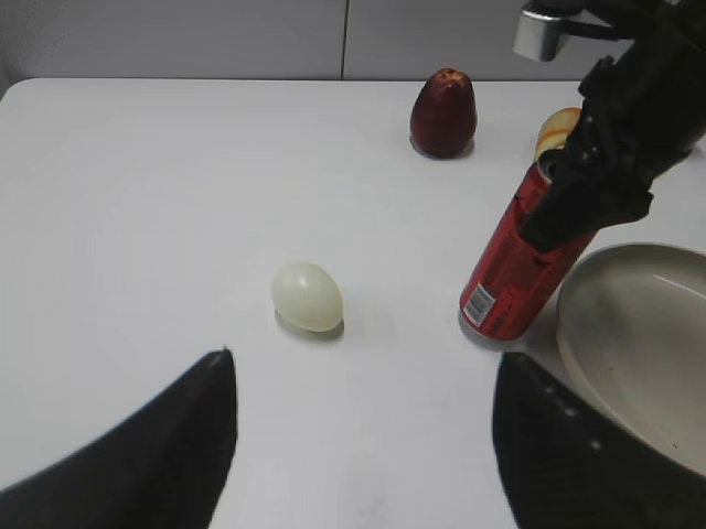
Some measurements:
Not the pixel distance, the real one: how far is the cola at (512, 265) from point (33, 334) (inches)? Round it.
13
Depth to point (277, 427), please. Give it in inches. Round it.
13
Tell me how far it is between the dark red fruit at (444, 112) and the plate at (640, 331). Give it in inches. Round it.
10
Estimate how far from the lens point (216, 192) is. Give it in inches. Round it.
19
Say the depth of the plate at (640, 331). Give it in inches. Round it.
16
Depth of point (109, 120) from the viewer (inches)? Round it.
22
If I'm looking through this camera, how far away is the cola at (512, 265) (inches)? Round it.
13
